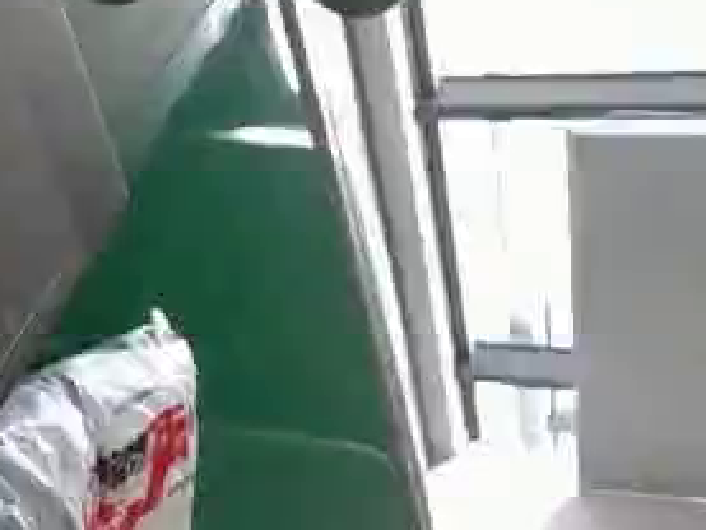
**Question:** Depth estimate for the spot at pixel (681, 34), please. (Unit: m)
**Answer:** 3.23m.

**Question:** ok so the spot at pixel (551, 110) and the spot at pixel (24, 210), which one is further away from the camera in this shot
**Answer:** Looks like the spot at pixel (551, 110).

**Question:** Is the spot at pixel (518, 358) nearer to the point the photo was taken from than the spot at pixel (556, 126)?
**Answer:** no

